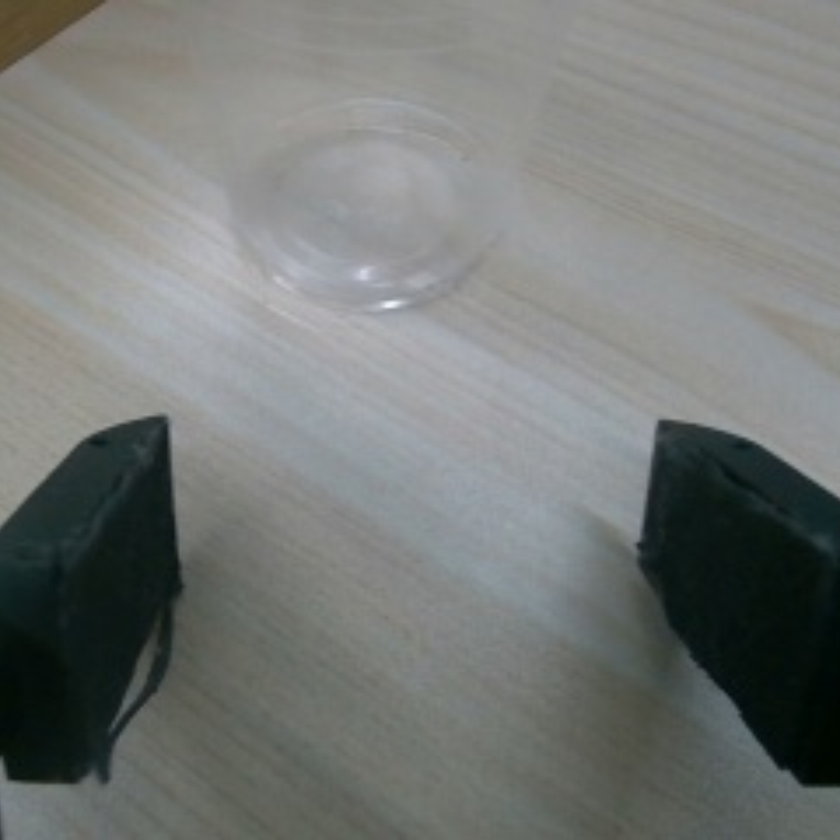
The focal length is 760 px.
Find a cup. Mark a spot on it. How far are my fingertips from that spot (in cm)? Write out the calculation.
Where the fingertips would meet: pixel (405, 463), depth: about 11.2 cm
Cup: pixel (400, 211), depth: about 14.0 cm
Ahead = object depth - fingertip depth = 14.0 - 11.2 = 2.8 cm
Right of the fingertips: about 0.1 cm
Down from the fingertips: about -4.5 cm
Total distance = sqrt(ahead^2 + right^2 + down^2) = sqrt(2.8^2 + 0.1^2 + (-4.5)^2) = 5.3 cm
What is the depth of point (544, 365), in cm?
12.4
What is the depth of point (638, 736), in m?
0.094
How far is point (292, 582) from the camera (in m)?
0.105
